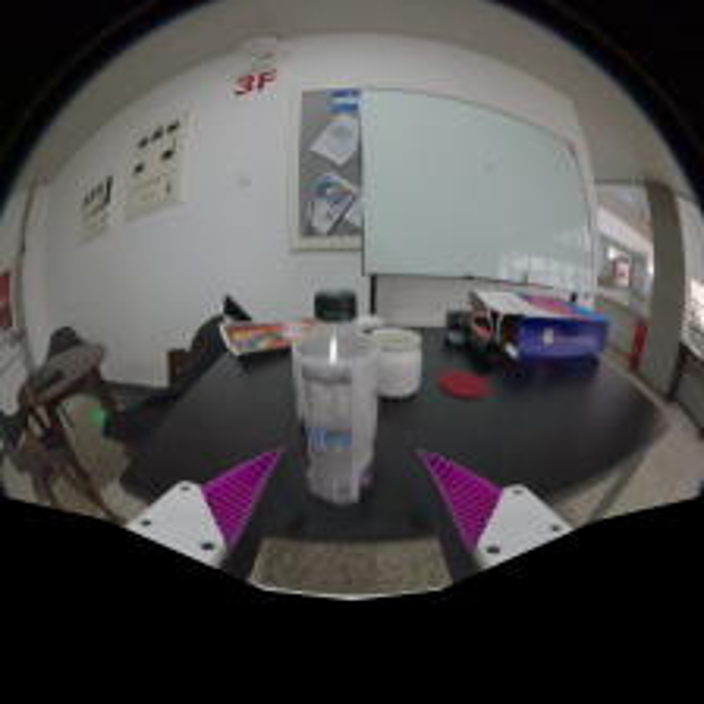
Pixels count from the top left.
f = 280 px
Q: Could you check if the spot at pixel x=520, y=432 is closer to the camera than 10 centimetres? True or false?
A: false
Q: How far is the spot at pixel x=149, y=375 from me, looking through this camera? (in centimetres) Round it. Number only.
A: 167
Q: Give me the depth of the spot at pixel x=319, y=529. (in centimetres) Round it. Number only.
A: 20
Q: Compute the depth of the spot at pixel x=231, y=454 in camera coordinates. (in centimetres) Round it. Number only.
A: 29
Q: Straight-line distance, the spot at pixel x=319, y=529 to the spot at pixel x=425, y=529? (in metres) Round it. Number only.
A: 0.09
